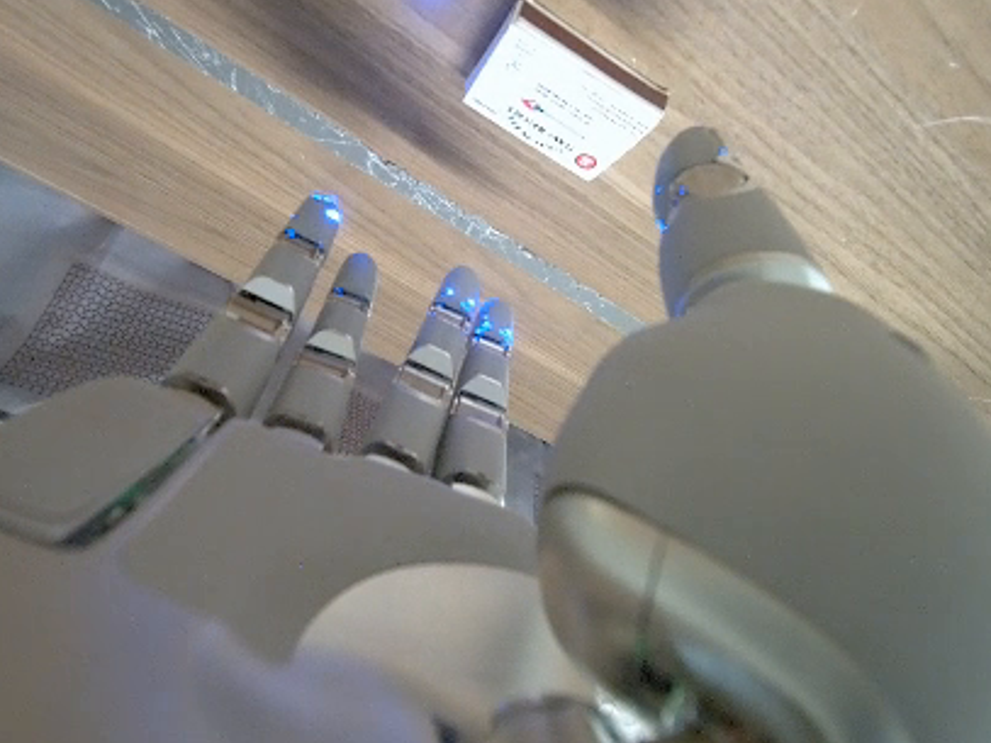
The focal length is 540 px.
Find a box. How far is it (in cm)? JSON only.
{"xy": [553, 91], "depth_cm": 16.5}
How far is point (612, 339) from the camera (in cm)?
32.6
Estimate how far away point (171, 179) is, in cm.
33.1
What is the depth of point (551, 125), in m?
0.177
